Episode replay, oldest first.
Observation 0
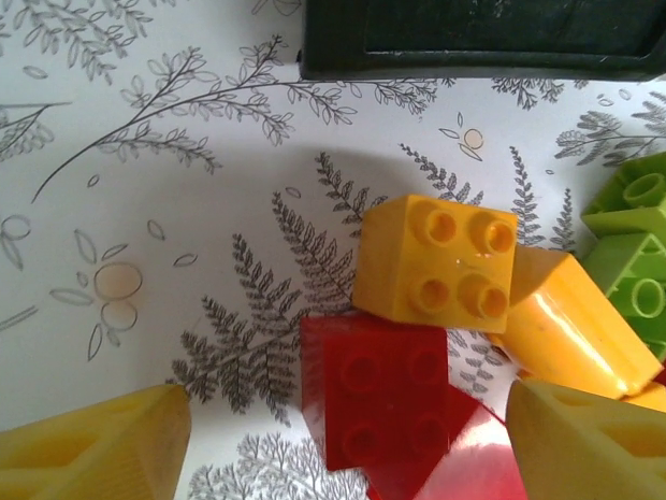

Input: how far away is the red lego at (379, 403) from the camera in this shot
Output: 10 centimetres.
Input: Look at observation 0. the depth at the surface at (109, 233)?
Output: That's 12 centimetres.
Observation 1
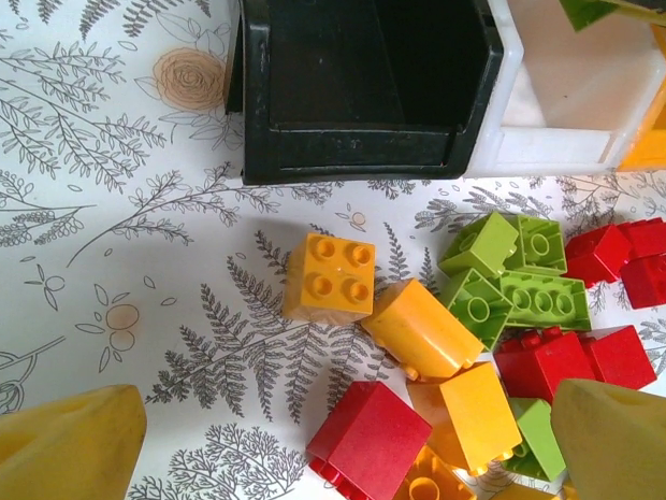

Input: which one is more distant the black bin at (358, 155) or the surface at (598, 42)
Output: Probably the surface at (598, 42).
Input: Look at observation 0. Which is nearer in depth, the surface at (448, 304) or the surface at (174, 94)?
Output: The surface at (448, 304), it seems.
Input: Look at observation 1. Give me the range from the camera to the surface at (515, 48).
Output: Estimated at 20 centimetres.
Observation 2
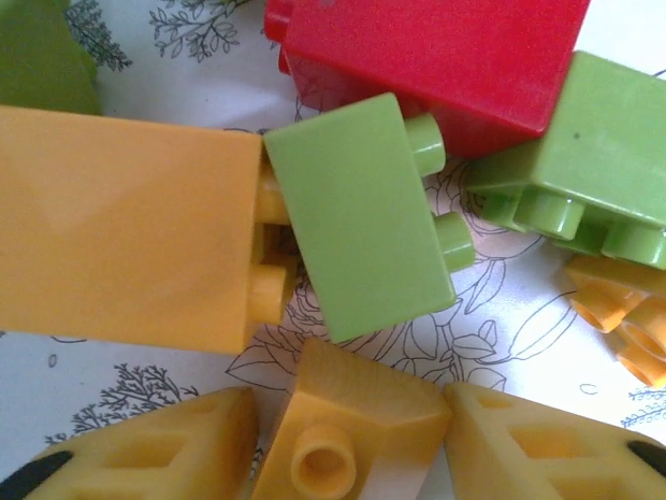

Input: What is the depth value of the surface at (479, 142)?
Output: 7 centimetres.
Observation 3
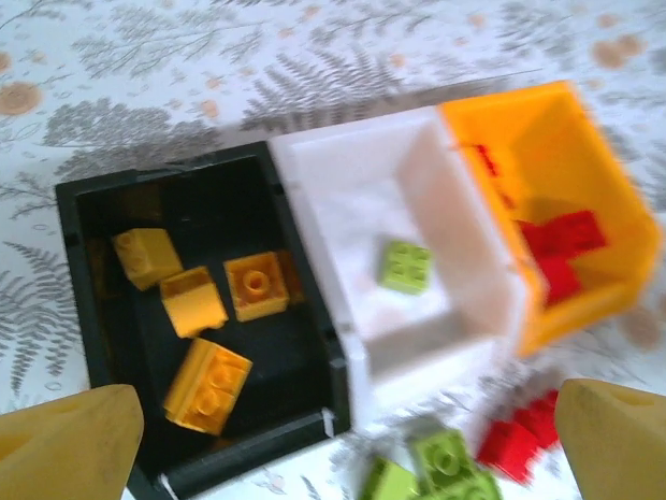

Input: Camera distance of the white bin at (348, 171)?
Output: About 31 centimetres.
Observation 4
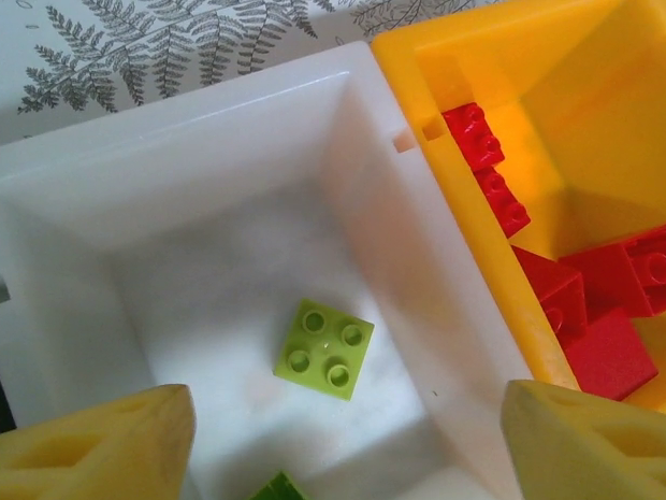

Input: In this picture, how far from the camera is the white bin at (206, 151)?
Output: Approximately 13 centimetres.
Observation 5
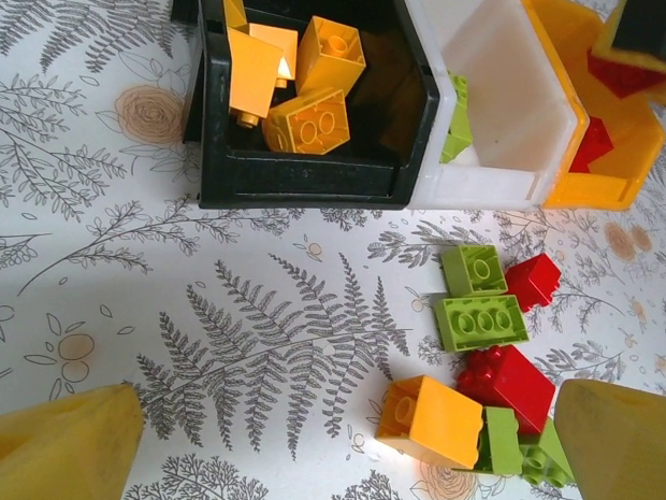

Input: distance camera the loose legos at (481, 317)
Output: Its depth is about 27 centimetres.
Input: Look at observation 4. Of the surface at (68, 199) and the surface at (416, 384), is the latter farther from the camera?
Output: yep
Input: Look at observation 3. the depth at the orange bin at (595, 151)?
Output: About 31 centimetres from the camera.
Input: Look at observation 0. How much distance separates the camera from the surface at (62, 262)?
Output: The camera is 12 centimetres from the surface at (62, 262).
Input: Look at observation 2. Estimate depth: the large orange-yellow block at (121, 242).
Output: The camera is 6 centimetres from the large orange-yellow block at (121, 242).
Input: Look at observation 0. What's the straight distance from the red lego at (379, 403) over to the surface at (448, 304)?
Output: Roughly 3 centimetres in a straight line.
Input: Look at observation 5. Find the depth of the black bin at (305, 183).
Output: It's roughly 21 centimetres from the lens.
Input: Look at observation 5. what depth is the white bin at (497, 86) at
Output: It's 32 centimetres away.
